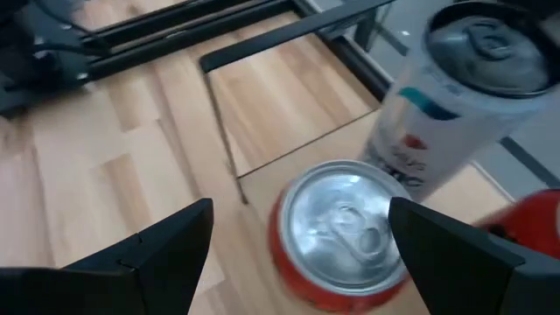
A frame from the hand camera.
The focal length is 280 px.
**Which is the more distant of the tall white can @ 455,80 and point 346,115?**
point 346,115

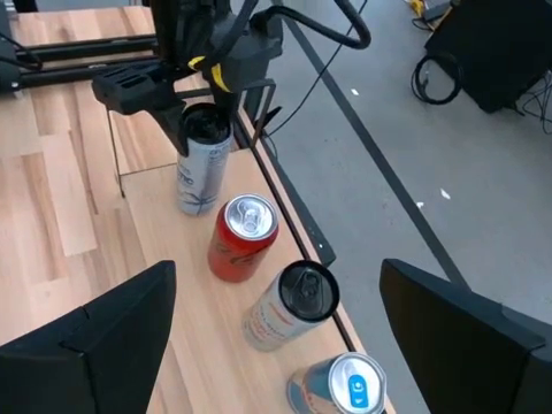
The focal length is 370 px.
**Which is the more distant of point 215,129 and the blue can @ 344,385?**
point 215,129

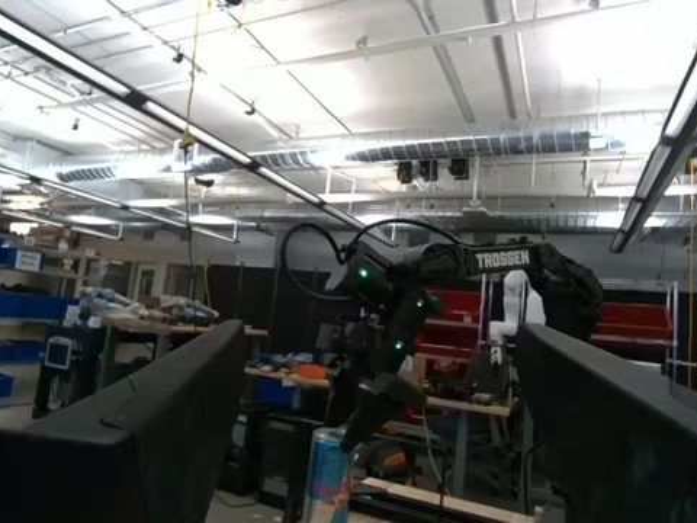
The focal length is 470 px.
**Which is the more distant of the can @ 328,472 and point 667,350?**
point 667,350

